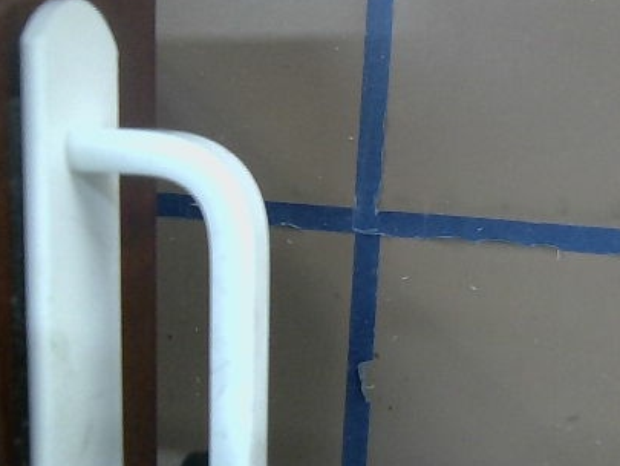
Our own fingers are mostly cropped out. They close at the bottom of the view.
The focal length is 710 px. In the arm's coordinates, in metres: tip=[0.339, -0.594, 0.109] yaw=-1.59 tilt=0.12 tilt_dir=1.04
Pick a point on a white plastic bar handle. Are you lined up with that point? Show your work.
White plastic bar handle: pixel (75, 146)
Spot straight below the gripper: (456, 343)
Gap right in the image ≈ -0.058 m
Gap up in the image ≈ 0.071 m
Image right, in the arm's axes = (cos(yaw), sin(yaw)) = (cos(-1.59), sin(-1.59)) = (-0.019, -1.000)
Image up, in the arm's axes = (-sin(yaw), cos(yaw)) = (1.000, -0.019)
Move = gap right * image right + gap up * image up = -0.058 * (-0.019, -1.000) + 0.071 * (1.000, -0.019) = (0.072, 0.057) m
Target = tip + move = (0.339, -0.594) + (0.072, 0.057) = (0.411, -0.537) m
Distance to move = sqrt(0.072^2 + 0.057^2) = 0.092 m
Lined up (within 0.02 m)? 0.092 >= 0.02, so no
